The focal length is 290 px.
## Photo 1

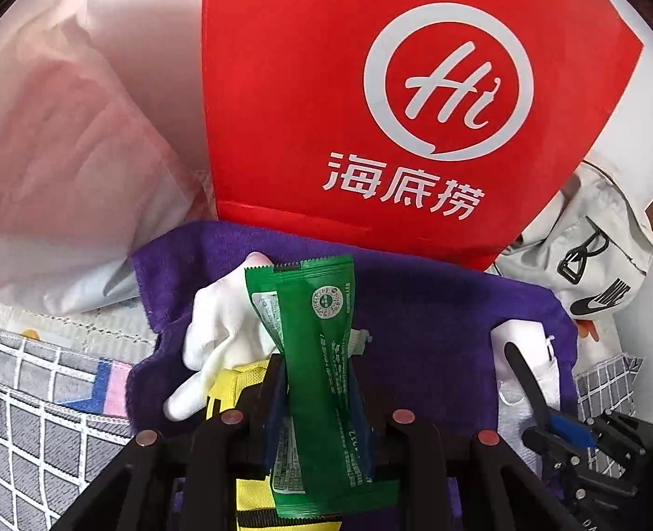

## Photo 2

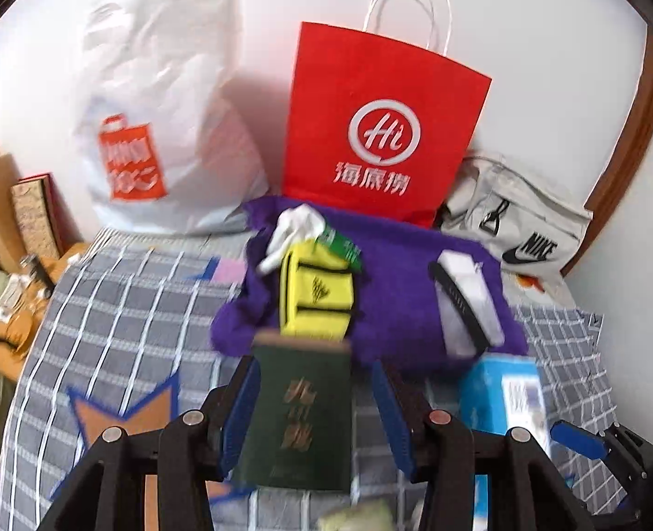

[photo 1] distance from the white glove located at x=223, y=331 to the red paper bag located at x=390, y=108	12.9 cm.
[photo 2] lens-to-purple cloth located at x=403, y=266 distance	37.9 cm.
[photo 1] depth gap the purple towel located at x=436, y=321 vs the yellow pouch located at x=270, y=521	11.5 cm.
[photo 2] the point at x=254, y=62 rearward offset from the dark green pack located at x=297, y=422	16.3 cm.
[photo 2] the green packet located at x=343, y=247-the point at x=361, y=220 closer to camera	The green packet located at x=343, y=247.
